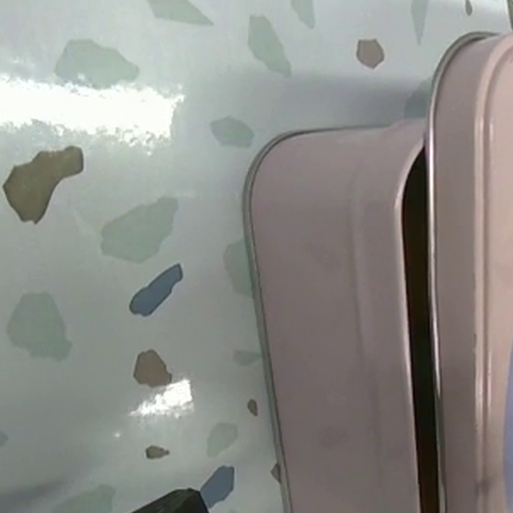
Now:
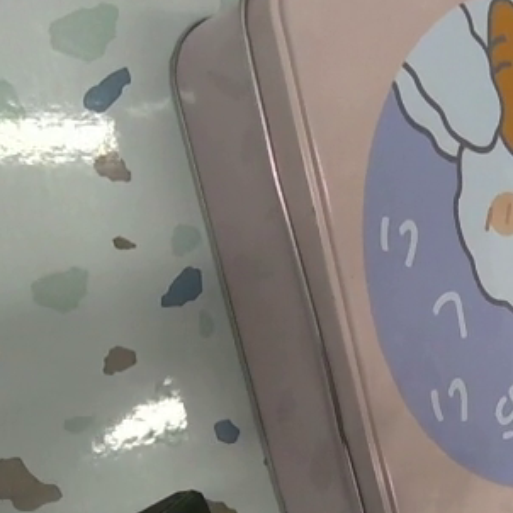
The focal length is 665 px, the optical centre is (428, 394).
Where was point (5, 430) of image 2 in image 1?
out of view
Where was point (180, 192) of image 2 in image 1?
[222, 387]
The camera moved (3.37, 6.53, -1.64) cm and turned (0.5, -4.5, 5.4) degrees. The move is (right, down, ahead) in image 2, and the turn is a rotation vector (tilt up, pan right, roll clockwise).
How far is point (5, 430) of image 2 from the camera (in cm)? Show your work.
Same point in image 1: out of view, so can't triangulate
Estimated depth ≈ 17.7 cm
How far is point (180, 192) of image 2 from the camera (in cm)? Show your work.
Same point in image 1: (222, 387)
Lens distortion: small
With the camera's turn undone = (222, 387) rotated by (-0.5, 4.5, -5.4) degrees = (278, 409)
Parallax in y = 409 - 192 = 217 px
Pixels from centre = 409 - 394 = 15 px
Depth = (focal length × move down - pixels from centre × move ahead) / parallax = (665 × 6.53 - 15 × (-1.64)) / 217 = (4342.45 - (-24.6)) / 217 = 4367.05 / 217 = 20.1 cm
